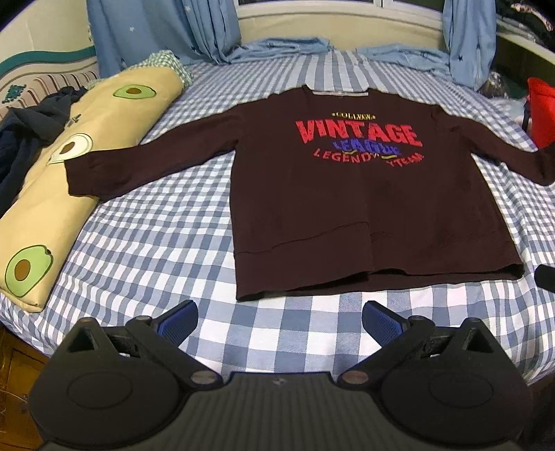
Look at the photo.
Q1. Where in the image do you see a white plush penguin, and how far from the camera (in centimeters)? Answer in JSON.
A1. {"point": null, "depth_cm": null}

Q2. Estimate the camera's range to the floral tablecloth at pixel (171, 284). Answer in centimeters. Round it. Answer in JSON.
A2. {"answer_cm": null}

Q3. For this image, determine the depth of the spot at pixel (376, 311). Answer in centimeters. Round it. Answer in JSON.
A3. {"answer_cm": 12}

